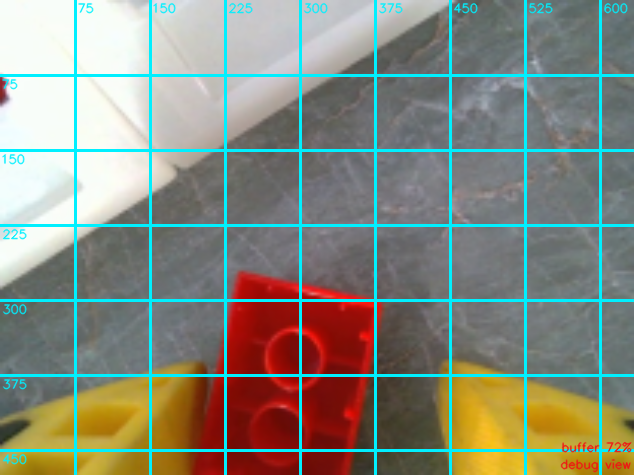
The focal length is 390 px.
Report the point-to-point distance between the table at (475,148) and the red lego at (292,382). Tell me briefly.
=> 7.6 cm or so.
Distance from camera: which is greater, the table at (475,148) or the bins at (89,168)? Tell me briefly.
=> It would be the table.
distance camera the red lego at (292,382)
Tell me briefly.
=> It's about 8.1 cm away.
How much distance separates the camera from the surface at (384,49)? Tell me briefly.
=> 11.1 cm, roughly.
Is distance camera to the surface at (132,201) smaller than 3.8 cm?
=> no
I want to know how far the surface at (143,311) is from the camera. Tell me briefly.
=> The surface at (143,311) sits about 11.1 cm away.
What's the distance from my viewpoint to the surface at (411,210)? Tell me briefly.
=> Close to 10.4 cm.
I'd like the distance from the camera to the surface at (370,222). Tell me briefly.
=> Somewhere near 10.5 cm.
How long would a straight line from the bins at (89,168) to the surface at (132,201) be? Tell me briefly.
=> Estimated: 1.2 cm.
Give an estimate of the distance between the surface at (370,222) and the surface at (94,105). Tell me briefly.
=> Straight line: 6.8 cm.
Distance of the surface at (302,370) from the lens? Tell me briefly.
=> Depth: 8.6 cm.
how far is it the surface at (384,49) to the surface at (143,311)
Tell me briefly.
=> About 10.2 cm, straight-line.
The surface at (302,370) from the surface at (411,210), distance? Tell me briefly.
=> About 5.0 cm, straight-line.
